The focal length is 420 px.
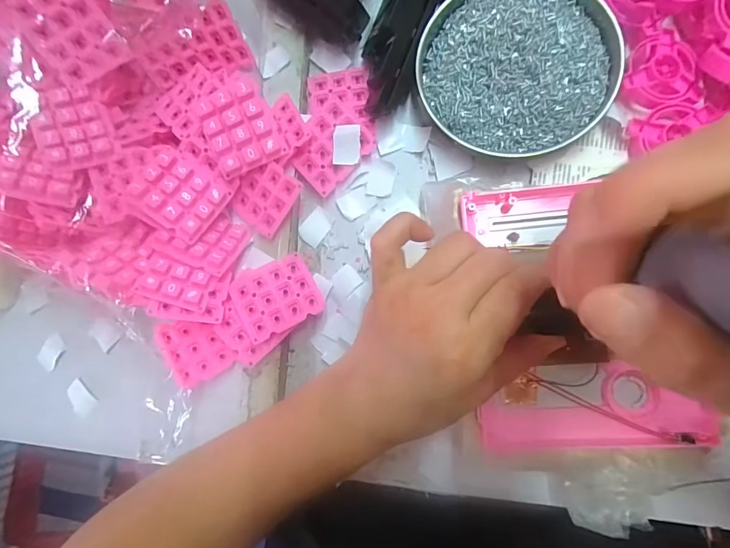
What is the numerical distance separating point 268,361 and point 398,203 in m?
0.157

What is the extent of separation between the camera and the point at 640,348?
109 mm

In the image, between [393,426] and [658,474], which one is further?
[658,474]

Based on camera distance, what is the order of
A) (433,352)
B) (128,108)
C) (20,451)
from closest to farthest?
(433,352)
(128,108)
(20,451)

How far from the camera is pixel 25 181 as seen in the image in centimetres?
28.1

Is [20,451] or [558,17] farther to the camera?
[20,451]

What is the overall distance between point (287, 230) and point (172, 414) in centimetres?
16.4

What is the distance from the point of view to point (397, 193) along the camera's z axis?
326 mm

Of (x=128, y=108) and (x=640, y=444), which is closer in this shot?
(x=640, y=444)

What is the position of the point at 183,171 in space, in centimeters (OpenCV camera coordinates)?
(-13.1, -7.4, 30.2)

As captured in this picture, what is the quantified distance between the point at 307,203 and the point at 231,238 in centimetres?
6.6

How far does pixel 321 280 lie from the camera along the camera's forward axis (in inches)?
12.83

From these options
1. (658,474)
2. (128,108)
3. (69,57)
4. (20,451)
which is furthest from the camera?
(20,451)

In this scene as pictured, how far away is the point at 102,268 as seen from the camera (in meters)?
0.284

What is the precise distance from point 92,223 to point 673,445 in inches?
16.38

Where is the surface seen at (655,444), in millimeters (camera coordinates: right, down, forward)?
(172, 101, 248)

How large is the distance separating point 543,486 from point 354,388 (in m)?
0.171

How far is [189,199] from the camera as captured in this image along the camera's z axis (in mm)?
298

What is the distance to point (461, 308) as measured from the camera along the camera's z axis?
20.0 centimetres

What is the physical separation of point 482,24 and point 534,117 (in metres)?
0.076

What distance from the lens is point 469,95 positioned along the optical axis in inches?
12.15

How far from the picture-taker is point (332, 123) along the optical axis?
0.321 m

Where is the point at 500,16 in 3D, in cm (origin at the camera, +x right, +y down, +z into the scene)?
(9.5, -18.2, 29.5)
